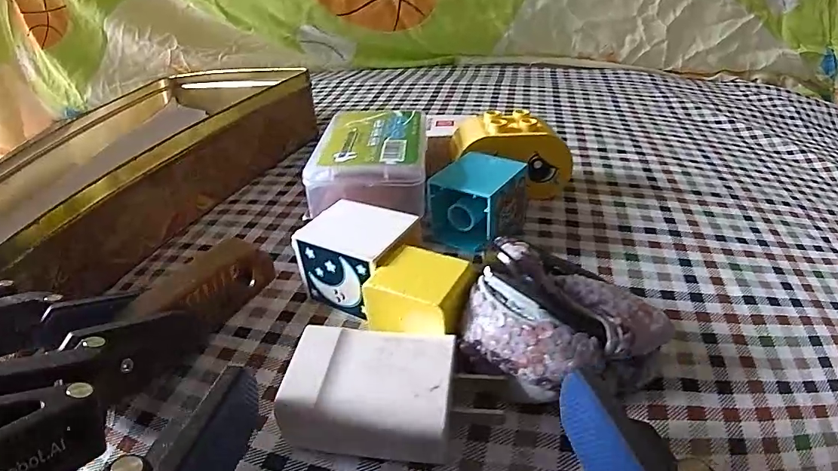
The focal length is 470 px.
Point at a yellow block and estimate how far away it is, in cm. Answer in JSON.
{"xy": [414, 292], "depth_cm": 14.0}
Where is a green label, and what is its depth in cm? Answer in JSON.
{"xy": [369, 160], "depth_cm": 19.0}
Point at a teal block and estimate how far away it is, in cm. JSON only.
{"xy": [474, 201], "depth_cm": 18.9}
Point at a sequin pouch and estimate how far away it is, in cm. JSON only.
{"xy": [546, 333], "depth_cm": 12.0}
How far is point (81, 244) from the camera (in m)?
0.181
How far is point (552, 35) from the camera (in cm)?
44.4
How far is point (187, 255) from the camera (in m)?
0.217
